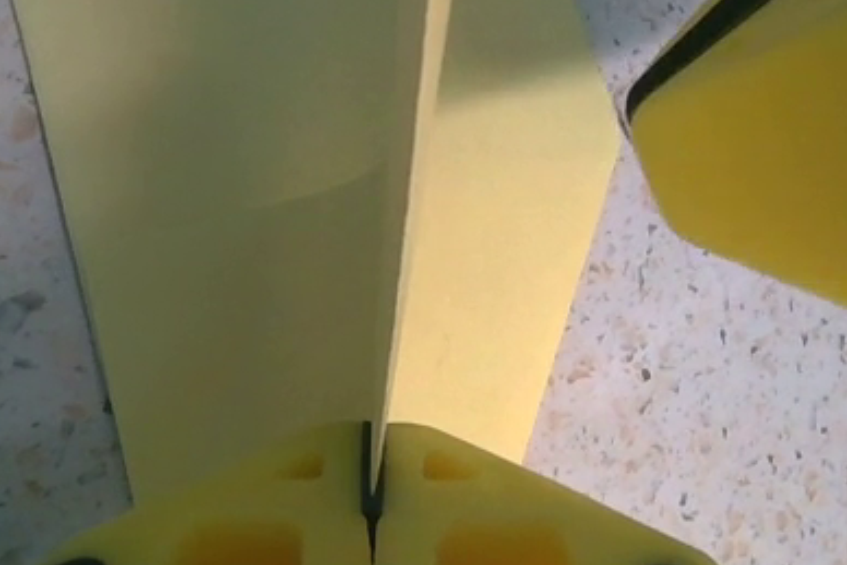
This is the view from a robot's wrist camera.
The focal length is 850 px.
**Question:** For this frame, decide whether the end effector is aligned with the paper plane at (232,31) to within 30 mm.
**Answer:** No.

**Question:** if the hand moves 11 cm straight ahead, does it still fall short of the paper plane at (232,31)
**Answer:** No.

